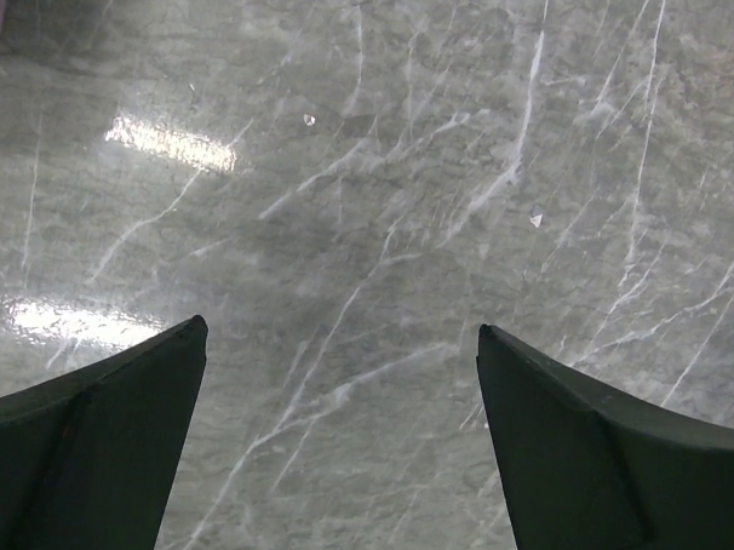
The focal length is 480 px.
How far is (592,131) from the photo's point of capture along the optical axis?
0.347 meters

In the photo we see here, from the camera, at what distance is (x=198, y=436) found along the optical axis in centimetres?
30.1

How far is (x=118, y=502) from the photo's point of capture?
9.6 centimetres

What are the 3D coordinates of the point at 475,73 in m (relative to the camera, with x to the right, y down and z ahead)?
(0.072, -0.133, 0.314)

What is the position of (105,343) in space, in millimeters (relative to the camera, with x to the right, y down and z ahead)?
(-154, 41, 276)

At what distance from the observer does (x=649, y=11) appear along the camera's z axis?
34.4cm

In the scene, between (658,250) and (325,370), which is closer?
(325,370)

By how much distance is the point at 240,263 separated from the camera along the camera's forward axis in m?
0.291

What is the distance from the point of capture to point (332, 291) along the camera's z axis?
31.1 cm

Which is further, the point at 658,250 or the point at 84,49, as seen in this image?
the point at 658,250

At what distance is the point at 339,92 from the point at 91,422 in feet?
0.819

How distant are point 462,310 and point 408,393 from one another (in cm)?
7.0

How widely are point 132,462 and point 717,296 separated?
472mm

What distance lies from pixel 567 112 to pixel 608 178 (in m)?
0.062

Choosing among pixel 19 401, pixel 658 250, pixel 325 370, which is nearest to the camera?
pixel 19 401

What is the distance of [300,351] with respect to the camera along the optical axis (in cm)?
31.2

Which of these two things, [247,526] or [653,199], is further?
[653,199]

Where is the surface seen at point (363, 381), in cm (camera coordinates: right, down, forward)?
(-0.2, 7.3, 32.8)

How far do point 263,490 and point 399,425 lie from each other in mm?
104

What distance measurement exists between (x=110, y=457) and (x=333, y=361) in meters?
0.229

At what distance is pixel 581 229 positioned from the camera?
0.359m

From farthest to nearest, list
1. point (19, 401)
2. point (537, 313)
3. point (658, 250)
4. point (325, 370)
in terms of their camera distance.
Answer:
point (658, 250) → point (537, 313) → point (325, 370) → point (19, 401)

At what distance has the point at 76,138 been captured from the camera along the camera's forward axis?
0.254 metres
